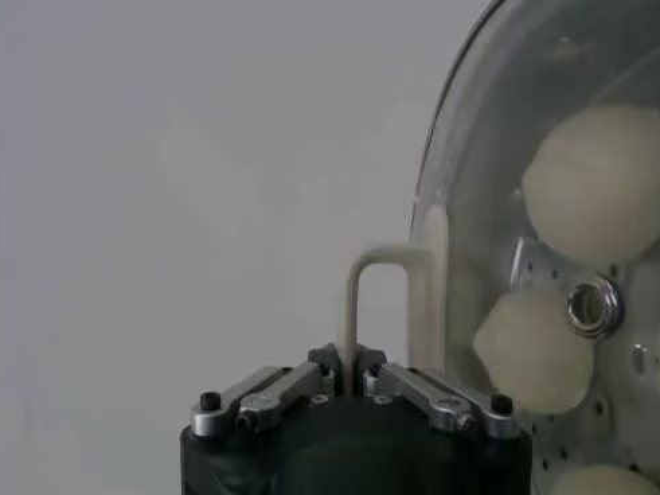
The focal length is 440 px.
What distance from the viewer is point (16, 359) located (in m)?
0.485

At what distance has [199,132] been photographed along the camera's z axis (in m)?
0.497

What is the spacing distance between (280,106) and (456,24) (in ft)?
0.766

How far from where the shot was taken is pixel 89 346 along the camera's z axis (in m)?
0.492

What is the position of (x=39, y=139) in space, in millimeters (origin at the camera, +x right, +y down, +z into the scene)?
(-323, -120, 482)

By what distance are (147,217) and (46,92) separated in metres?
0.176

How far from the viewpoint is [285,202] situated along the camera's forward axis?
51.1 cm

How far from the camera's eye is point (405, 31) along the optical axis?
527 millimetres

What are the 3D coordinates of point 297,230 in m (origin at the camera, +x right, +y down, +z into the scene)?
(-0.037, -0.019, 0.513)

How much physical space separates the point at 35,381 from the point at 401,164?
48.8 cm

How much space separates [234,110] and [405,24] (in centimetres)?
22.5

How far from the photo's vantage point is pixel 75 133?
486 millimetres

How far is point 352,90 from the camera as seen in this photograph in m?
0.518

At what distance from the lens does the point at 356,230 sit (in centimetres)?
52.2

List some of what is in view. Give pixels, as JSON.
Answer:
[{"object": "glass lid", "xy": [452, 188]}]
